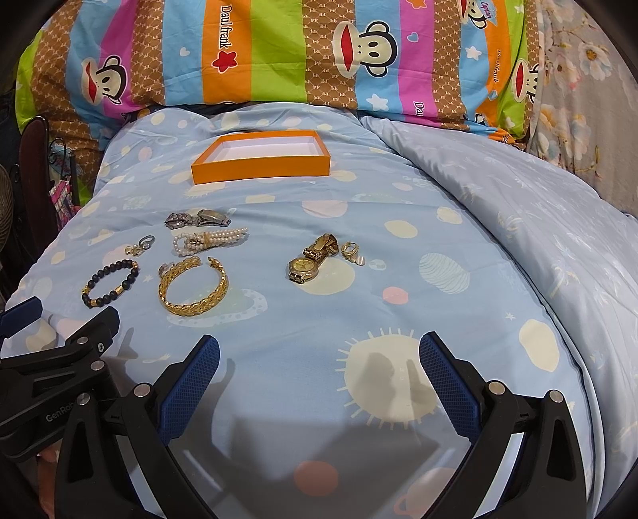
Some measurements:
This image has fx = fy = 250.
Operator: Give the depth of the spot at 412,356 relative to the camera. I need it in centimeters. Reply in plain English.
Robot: Roughly 13.9 centimetres.
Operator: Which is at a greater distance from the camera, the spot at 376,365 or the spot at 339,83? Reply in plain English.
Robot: I think the spot at 339,83.
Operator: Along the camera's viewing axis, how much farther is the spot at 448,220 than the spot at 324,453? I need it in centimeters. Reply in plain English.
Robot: Something like 16.7 centimetres.
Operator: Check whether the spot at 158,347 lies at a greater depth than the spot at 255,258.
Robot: no
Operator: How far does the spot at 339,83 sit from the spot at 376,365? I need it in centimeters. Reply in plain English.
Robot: It's about 70.5 centimetres.
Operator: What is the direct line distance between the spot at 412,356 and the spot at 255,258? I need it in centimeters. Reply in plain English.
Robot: Estimated: 14.1 centimetres.
